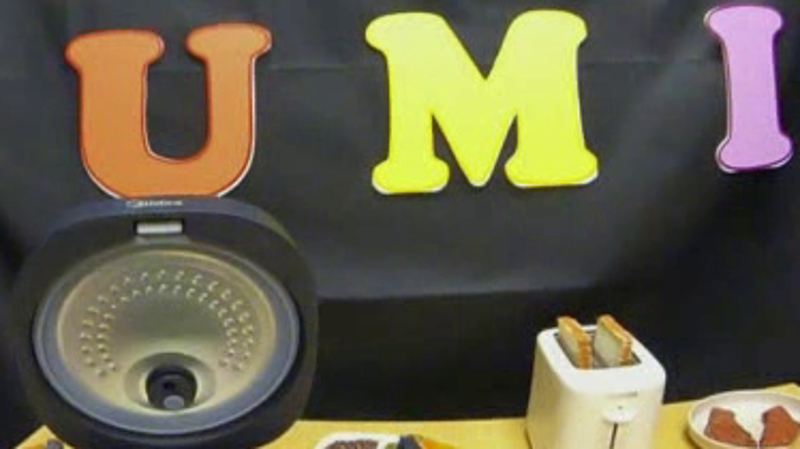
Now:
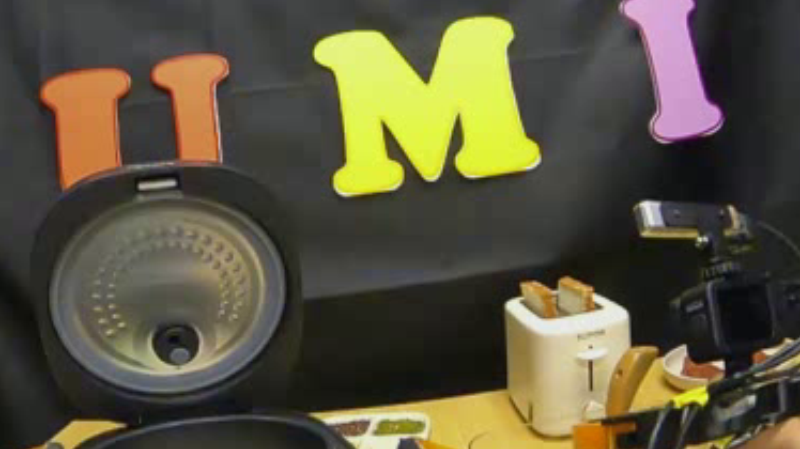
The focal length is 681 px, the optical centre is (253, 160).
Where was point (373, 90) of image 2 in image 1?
[426, 80]
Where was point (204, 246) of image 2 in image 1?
[211, 294]
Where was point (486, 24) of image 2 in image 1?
[557, 19]
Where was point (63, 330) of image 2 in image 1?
[48, 365]
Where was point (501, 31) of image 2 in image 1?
[573, 28]
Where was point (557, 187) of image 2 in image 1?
[609, 205]
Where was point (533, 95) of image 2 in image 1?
[599, 102]
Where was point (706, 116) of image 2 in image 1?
[776, 147]
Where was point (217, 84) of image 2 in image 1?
[257, 58]
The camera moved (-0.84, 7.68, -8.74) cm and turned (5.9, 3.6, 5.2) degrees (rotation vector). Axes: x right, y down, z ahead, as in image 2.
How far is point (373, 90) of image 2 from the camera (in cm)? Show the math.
Same point in image 1: (426, 80)
Lens distortion: too large to triangulate
Estimated depth ≈ 109.0 cm
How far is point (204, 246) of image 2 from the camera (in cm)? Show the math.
Same point in image 1: (211, 294)
Lens distortion: too large to triangulate
Estimated depth ≈ 55.2 cm
